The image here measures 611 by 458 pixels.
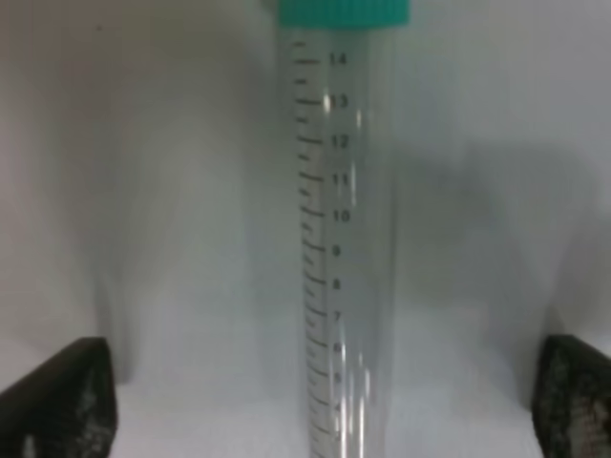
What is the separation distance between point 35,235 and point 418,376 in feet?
0.28

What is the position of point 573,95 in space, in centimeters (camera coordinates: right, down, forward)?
(4.9, -2.5, 10.6)

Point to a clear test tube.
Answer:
(339,239)

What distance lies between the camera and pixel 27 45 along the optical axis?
4.30 inches

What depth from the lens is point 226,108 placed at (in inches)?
4.34

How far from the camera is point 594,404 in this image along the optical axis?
0.325ft

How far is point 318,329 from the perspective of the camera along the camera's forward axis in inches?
4.79

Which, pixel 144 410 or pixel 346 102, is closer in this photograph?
pixel 346 102

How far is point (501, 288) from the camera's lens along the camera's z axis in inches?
4.60

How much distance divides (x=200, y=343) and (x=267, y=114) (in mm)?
51

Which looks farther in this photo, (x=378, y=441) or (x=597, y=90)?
(x=378, y=441)

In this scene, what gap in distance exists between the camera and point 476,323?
11.9cm

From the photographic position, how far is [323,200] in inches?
4.48

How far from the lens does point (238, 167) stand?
0.11 m

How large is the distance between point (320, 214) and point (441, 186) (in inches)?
0.95

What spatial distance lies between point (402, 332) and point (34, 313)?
0.258ft

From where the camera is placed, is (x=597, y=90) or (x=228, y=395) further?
(x=228, y=395)

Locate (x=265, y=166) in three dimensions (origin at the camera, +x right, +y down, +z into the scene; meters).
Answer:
(-0.007, -0.013, 0.113)
